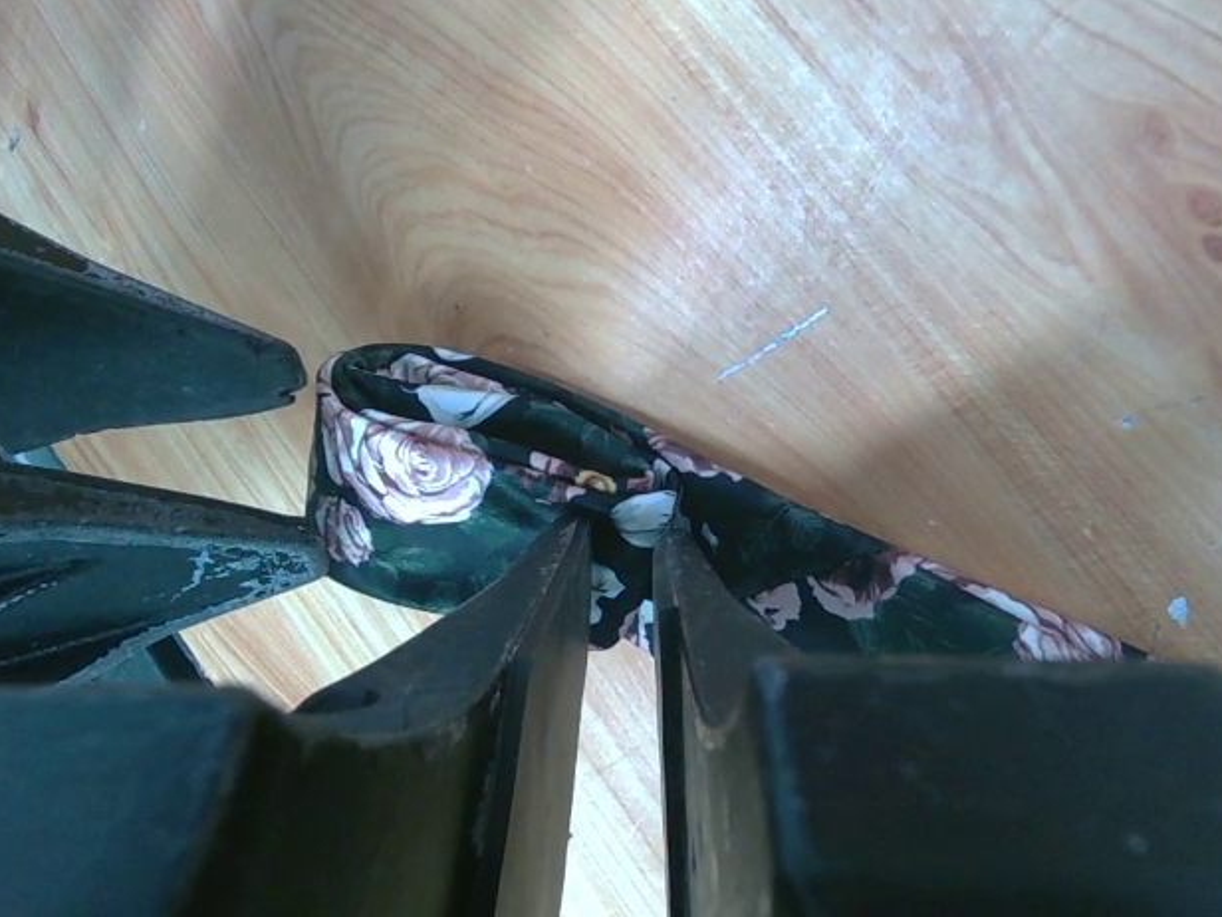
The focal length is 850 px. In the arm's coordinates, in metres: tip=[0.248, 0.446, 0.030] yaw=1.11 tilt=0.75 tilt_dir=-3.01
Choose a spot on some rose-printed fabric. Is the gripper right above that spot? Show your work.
Rose-printed fabric: pixel (461, 449)
Where the gripper would land: (619, 538)
Offset right in the picture ≈ -0.022 m
Offset up in the picture ≈ 0.017 m
Picture right, in the arm's axes = (cos(yaw), sin(yaw)) = (cos(1.11), sin(1.11)) = (0.445, 0.896)
Picture up, in the arm's axes = (-sin(yaw), cos(yaw)) = (-0.896, 0.445)
Move = offset right * picture right + offset up * picture up = -0.022 * (0.445, 0.896) + 0.017 * (-0.896, 0.445) = (-0.025, -0.012) m
Target = tip + move = (0.248, 0.446) + (-0.025, -0.012) = (0.223, 0.434) m
Distance to move = sqrt((-0.025)^2 + (-0.012)^2) = 0.028 m
Lined up (within 0.02 m)? 0.028 >= 0.02, so no
